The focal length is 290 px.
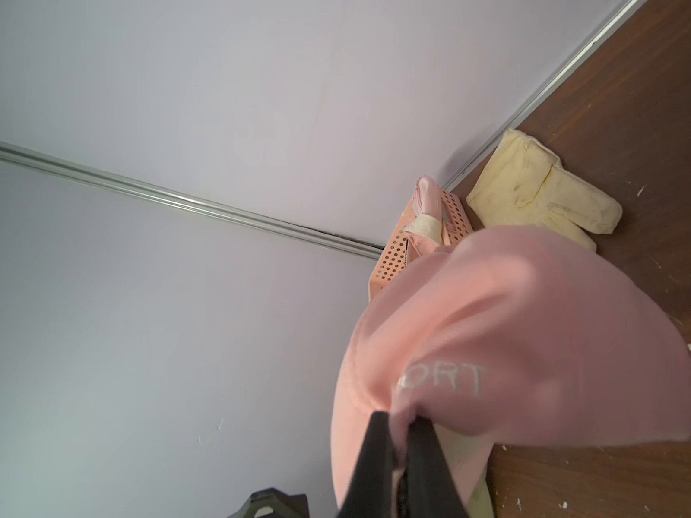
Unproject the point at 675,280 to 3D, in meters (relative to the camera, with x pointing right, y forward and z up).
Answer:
(0.263, 0.196, -0.016)

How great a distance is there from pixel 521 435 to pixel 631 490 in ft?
0.80

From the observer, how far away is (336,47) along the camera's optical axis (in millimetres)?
409

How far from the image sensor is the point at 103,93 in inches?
21.82

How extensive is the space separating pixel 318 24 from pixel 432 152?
10.71 inches

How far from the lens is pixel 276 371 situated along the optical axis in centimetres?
72.6

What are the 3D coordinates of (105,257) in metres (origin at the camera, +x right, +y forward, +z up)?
(-0.515, 0.713, 0.004)

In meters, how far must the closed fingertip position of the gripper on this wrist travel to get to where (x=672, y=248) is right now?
0.28

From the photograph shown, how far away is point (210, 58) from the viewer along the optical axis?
459 millimetres

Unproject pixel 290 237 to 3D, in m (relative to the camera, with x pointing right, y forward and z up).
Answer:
(-0.145, 0.831, 0.056)

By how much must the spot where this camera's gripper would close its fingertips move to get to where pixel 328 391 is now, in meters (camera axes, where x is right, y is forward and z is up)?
(-0.052, 0.651, -0.263)

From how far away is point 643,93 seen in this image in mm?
246

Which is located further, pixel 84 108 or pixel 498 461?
pixel 84 108

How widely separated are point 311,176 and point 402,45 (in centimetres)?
32.8

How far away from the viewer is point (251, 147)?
2.011 ft

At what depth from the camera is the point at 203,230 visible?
2.554 ft

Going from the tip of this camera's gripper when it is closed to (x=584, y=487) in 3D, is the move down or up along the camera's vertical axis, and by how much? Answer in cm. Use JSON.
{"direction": "down", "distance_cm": 14.1}

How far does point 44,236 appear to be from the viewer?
702 mm

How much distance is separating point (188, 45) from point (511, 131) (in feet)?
1.57

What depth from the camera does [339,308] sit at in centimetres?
81.1

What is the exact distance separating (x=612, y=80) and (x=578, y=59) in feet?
0.22

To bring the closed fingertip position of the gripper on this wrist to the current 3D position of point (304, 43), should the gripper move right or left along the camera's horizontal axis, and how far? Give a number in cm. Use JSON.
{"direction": "left", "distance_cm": 6.8}

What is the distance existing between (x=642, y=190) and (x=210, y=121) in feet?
2.09

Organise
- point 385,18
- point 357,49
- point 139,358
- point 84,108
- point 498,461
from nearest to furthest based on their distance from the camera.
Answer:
point 498,461
point 385,18
point 357,49
point 84,108
point 139,358

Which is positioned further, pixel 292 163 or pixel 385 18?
pixel 292 163

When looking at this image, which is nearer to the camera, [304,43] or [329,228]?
[304,43]

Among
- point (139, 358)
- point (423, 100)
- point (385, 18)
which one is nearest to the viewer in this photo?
point (385, 18)
